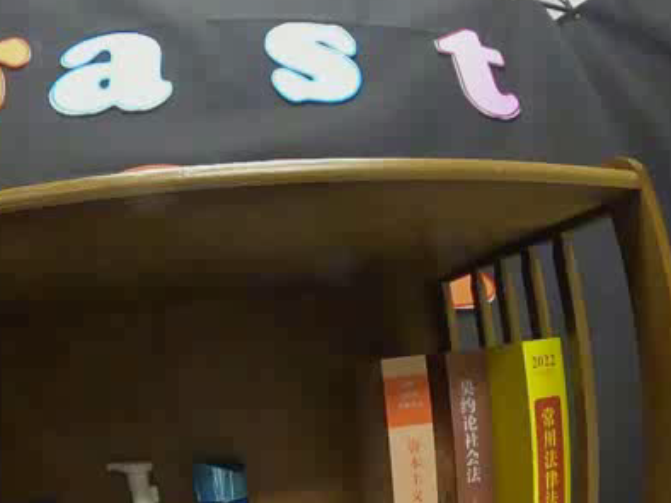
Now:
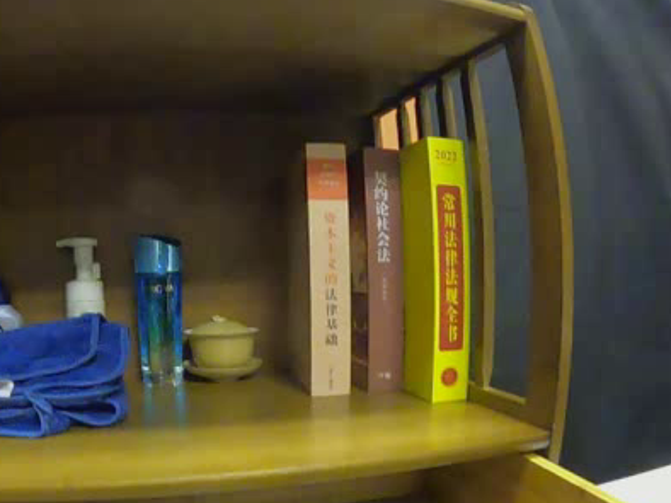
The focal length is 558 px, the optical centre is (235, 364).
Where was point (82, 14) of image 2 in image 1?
[102, 235]
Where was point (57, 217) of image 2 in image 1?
[102, 429]
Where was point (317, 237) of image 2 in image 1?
[401, 467]
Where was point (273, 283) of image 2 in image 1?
[347, 487]
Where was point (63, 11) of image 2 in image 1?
[78, 233]
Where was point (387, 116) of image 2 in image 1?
[460, 286]
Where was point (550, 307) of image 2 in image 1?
out of view
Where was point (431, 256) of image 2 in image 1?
[528, 481]
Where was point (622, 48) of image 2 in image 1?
[664, 124]
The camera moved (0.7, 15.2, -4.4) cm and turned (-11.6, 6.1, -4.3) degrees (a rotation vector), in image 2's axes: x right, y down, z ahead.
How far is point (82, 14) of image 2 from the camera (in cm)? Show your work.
In image 1: (102, 235)
Lens distortion: too large to triangulate
Estimated depth ≈ 34.1 cm
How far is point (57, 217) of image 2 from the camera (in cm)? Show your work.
In image 1: (102, 429)
Lens distortion: too large to triangulate
Estimated depth ≈ 63.2 cm
